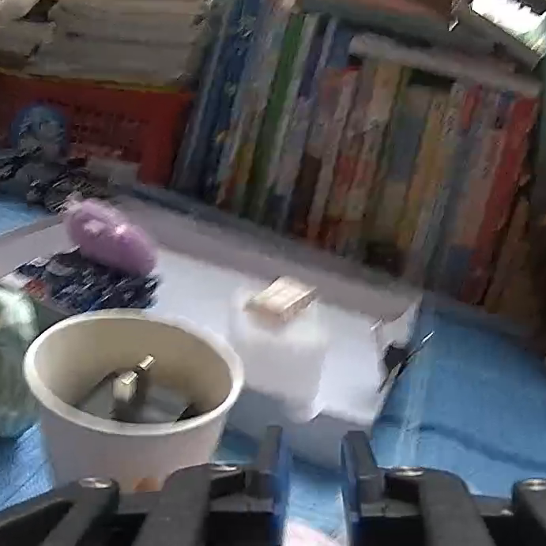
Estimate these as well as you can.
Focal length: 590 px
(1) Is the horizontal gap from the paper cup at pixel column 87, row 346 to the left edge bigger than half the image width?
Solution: No
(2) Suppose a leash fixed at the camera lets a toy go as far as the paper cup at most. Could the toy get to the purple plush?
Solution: No
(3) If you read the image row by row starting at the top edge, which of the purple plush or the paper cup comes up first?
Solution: The purple plush
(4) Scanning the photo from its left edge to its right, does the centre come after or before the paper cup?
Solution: After
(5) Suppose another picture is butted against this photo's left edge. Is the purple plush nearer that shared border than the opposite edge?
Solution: Yes
